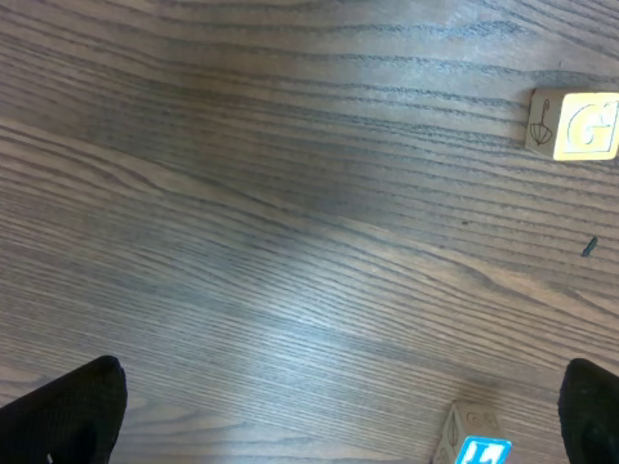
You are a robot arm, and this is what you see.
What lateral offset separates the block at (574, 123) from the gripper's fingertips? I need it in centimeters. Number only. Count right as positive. +10.8
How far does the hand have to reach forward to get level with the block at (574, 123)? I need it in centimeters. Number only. 12.0
